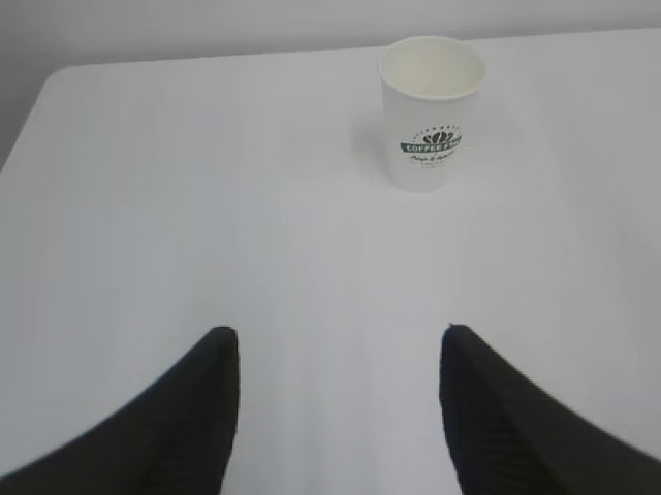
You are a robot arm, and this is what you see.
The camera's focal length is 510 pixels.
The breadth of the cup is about 69 mm.
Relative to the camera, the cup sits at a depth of 454 mm.
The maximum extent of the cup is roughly 127 mm.
